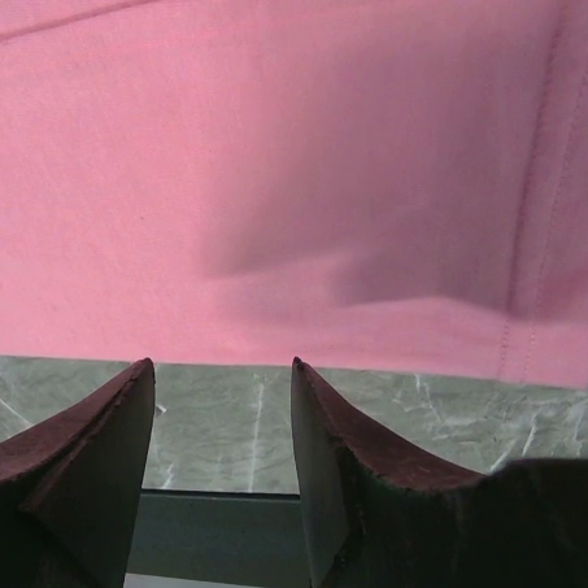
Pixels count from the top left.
(1) how far is the pink cloth located at column 379, row 184 in front of gripper along the direction its pointing
[A] 3.2 centimetres
[B] 5.0 centimetres
Solution: A
(2) How far sideways must you move the gripper to be aligned with the pink cloth located at column 379, row 184?
[A] left by 4.3 centimetres
[B] right by 4.3 centimetres
Solution: B
